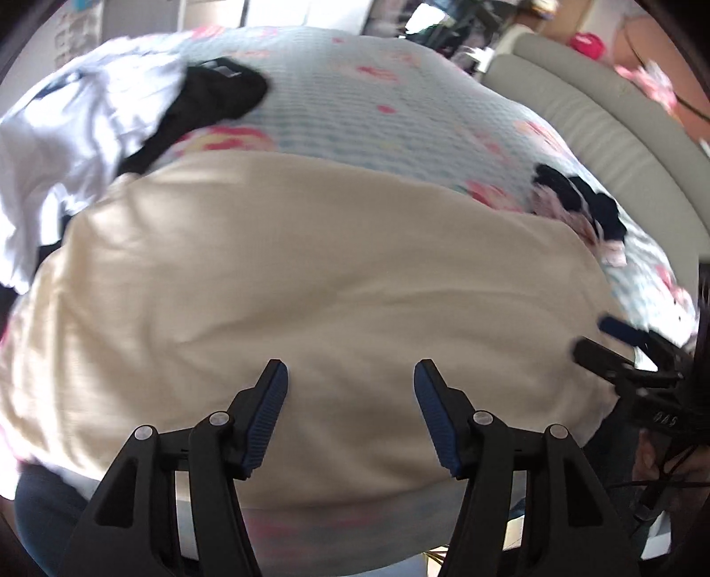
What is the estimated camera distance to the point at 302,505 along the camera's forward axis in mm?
104

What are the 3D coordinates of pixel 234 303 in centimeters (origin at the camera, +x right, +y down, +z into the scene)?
(-6.1, 0.4, 13.7)

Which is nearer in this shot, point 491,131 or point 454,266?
point 454,266

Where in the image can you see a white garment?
(89, 129)

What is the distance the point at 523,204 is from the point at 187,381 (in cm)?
47.1

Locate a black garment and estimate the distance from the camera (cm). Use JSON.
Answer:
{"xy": [213, 102], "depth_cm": 23.9}

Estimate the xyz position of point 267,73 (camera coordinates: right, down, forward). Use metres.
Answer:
(-0.162, -0.445, 0.396)

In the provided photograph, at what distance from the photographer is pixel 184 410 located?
105 mm

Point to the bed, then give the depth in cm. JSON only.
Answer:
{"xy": [355, 102], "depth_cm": 38.8}

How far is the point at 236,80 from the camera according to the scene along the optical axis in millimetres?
249

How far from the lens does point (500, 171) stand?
39.1 cm

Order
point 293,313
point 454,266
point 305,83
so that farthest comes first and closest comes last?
point 305,83 → point 454,266 → point 293,313

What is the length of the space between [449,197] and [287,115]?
25.0cm

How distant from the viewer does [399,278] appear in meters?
0.17

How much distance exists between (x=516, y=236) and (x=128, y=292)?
1.023 feet

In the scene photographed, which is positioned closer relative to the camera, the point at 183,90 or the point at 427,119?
the point at 183,90

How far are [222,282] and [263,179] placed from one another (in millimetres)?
85

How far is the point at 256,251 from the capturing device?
0.15 metres

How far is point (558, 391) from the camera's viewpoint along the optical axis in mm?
155

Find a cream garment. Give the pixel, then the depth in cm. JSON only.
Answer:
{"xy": [311, 275], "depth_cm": 15.7}

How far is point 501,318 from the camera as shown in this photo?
17.3 cm

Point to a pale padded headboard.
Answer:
(599,116)
